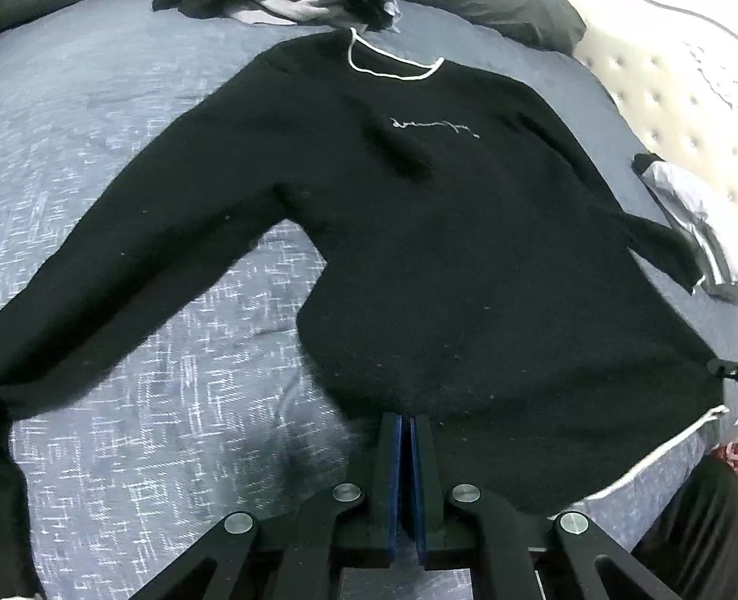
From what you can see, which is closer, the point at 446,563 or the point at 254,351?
the point at 446,563

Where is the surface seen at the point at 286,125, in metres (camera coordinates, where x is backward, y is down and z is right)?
(-0.261, -0.146, -0.071)

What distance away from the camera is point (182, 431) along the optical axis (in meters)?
0.164

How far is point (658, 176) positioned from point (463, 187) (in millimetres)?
615

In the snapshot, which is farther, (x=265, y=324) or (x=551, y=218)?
(x=551, y=218)

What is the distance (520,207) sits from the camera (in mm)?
329

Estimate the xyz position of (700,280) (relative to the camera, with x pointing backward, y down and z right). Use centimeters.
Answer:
(-42.4, -5.3, 60.0)

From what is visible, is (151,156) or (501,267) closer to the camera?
(151,156)

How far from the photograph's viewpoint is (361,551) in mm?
57

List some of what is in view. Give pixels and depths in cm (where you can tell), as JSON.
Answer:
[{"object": "cream tufted headboard", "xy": [686, 84]}, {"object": "grey-blue bedspread", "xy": [89, 130]}, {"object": "black sweater", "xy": [458, 238], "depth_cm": 27.0}, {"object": "dark pillows", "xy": [487, 4]}, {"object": "folded grey garment", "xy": [692, 215], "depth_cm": 47.2}]

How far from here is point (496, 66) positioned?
1.925ft

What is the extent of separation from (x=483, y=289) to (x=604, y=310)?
6.04 inches

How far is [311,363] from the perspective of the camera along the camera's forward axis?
20.8 cm

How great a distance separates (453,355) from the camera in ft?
0.702

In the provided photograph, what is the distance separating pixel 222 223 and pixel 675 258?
0.655 m

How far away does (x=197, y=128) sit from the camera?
0.221 metres

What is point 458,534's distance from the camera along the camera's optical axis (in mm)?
59

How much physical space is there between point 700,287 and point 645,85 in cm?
71.4
